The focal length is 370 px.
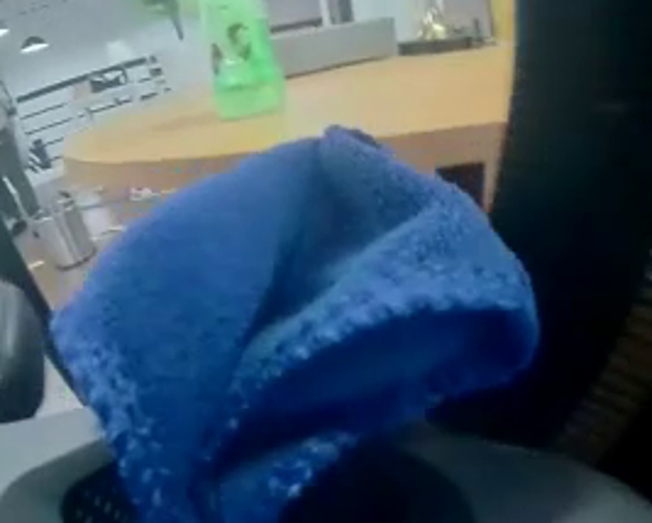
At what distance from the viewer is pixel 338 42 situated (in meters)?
0.539

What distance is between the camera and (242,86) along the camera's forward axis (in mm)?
300

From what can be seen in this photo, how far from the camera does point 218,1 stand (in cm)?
25.7

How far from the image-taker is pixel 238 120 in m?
0.324

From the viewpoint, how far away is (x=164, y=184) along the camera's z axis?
272 mm

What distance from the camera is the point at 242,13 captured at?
0.267m

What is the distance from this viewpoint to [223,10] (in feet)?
0.859

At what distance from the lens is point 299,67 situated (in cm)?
53.2
